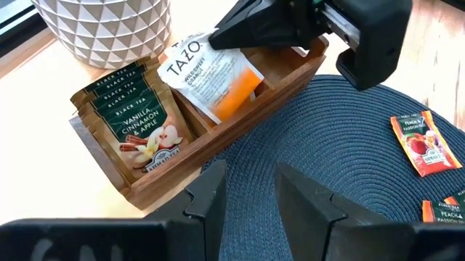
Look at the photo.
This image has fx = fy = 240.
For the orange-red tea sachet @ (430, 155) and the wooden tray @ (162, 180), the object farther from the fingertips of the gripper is the orange-red tea sachet.
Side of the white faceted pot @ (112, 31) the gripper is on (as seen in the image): right
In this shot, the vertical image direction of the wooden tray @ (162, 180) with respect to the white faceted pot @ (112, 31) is down.
